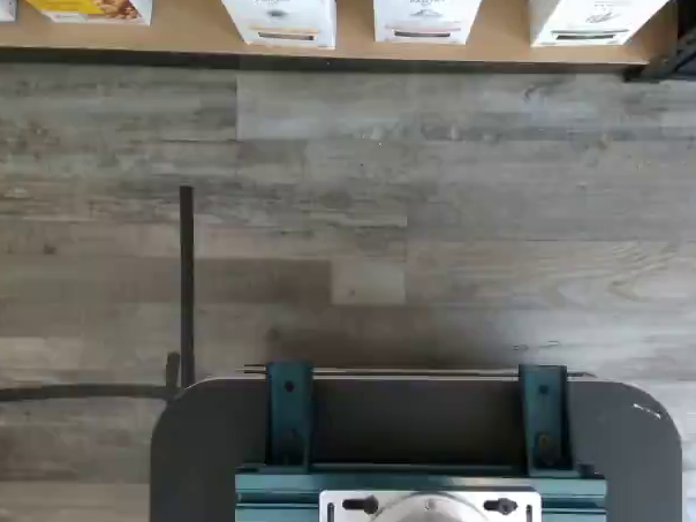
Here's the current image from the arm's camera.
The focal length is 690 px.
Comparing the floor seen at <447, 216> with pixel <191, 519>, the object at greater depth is the floor seen at <447, 216>.
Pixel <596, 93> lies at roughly 978 millimetres from the camera.
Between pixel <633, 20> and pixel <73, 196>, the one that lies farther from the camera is pixel <73, 196>.
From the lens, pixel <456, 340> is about 980 millimetres away.
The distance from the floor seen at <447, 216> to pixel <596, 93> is 268 millimetres.
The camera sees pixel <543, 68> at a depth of 958 millimetres.
